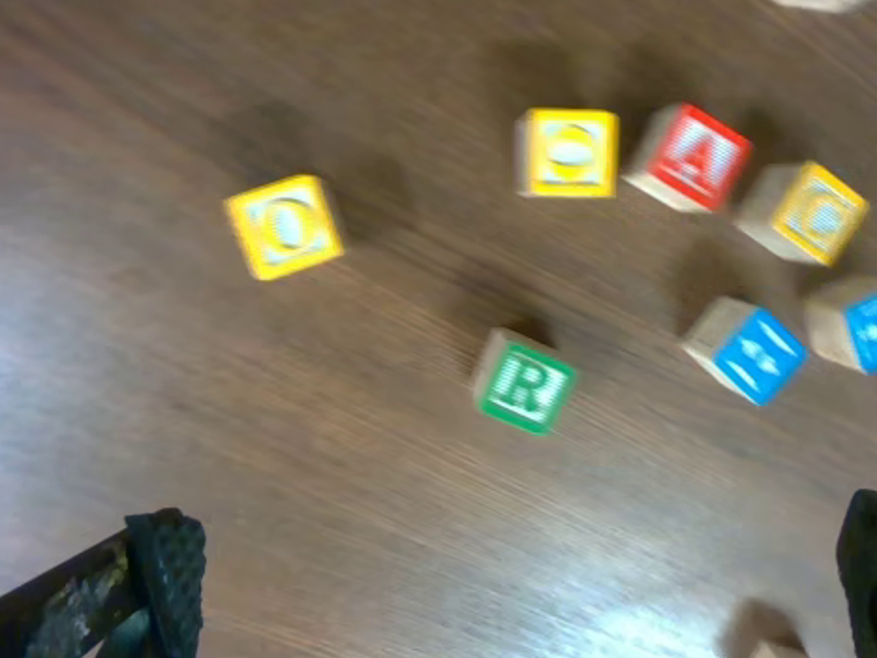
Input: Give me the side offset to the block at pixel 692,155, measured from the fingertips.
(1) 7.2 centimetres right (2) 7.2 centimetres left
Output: (1) 7.2 centimetres right
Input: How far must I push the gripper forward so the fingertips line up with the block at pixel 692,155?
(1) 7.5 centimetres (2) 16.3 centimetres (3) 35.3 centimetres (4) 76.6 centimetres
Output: (2) 16.3 centimetres
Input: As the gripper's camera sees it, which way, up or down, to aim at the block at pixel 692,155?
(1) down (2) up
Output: (2) up
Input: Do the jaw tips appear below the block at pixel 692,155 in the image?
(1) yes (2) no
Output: (1) yes
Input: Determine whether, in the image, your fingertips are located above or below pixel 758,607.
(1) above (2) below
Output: (1) above
